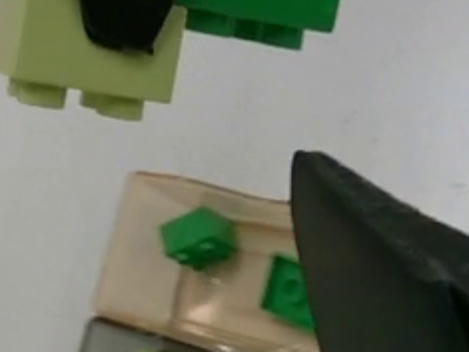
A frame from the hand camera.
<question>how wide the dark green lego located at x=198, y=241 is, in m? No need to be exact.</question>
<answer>Approx. 0.04 m.</answer>
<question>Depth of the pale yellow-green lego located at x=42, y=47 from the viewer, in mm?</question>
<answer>Approx. 144 mm.</answer>
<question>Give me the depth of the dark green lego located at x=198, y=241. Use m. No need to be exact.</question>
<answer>Approx. 0.43 m.</answer>
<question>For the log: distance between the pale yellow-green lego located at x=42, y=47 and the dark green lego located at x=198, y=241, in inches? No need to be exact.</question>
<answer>Approx. 12 in.</answer>
